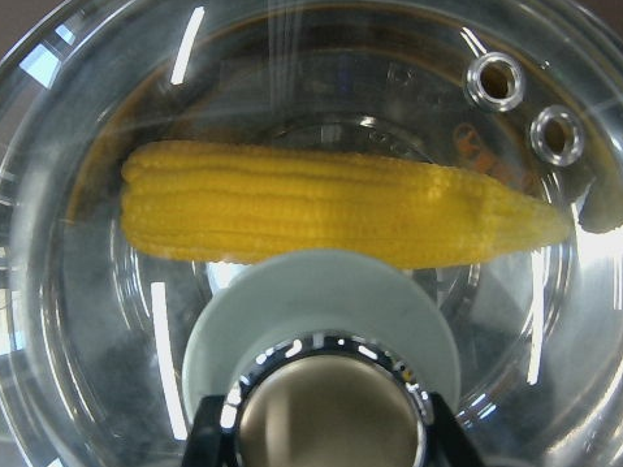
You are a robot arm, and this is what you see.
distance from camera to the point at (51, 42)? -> 0.171 m or so.
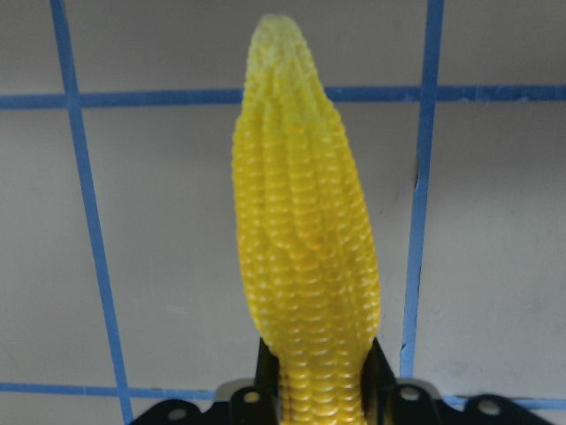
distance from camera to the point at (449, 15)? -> 0.246 m or so.
